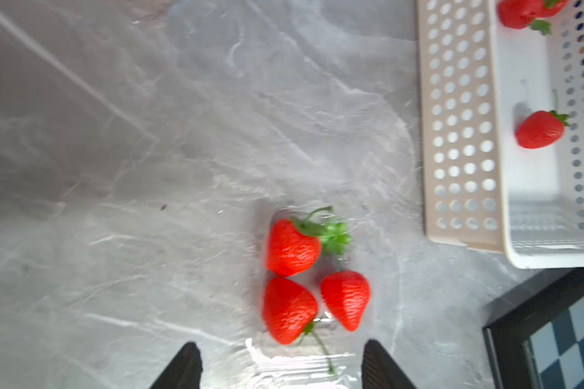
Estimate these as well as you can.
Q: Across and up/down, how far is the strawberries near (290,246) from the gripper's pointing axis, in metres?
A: right: 0.004 metres; down: 0.038 metres
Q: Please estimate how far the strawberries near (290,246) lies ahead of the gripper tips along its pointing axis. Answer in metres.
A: about 0.106 metres
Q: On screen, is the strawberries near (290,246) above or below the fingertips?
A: above
